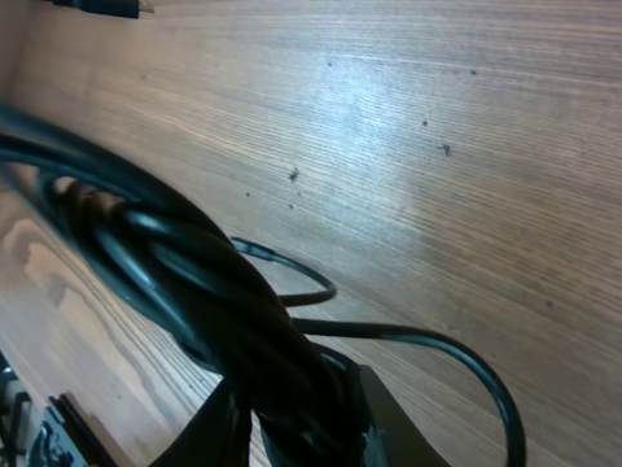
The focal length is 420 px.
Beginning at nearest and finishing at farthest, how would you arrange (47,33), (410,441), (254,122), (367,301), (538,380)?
(410,441)
(538,380)
(367,301)
(254,122)
(47,33)

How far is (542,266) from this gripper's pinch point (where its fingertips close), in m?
0.19

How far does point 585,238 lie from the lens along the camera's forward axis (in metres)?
0.22

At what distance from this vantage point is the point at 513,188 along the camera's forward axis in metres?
0.24

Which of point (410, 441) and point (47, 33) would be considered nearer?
point (410, 441)

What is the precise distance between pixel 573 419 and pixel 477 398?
48 millimetres

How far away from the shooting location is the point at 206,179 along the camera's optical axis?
0.40 m

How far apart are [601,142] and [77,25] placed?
2.100 feet

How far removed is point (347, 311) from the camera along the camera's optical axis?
11.79 inches

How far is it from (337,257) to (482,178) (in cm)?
11.2

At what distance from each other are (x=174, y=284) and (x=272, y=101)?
293 mm

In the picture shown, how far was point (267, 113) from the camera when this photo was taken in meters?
0.36

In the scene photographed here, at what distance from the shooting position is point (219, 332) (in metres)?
0.09

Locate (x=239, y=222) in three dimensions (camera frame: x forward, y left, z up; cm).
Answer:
(36.6, 6.3, 1.0)

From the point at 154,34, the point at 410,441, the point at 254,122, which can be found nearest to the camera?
the point at 410,441

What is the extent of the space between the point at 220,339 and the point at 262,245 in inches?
10.36

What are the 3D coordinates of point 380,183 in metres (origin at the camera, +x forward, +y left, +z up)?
(0.293, -0.048, 0.035)

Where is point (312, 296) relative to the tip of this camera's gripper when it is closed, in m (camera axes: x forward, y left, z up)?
(0.222, -0.003, -0.013)

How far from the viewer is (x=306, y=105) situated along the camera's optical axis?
0.33m

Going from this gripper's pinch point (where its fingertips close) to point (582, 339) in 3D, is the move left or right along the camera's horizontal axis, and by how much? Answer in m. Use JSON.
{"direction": "right", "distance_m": 0.143}

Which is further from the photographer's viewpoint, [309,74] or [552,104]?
[309,74]

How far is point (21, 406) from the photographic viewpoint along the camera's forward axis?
204.2 centimetres

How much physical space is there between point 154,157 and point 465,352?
35.7 centimetres

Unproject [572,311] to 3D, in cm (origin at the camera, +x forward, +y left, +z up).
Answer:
(22.3, -13.9, -4.2)

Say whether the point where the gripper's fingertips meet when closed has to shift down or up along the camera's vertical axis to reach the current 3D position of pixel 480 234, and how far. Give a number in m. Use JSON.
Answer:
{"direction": "up", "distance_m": 0.034}

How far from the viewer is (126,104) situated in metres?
0.48
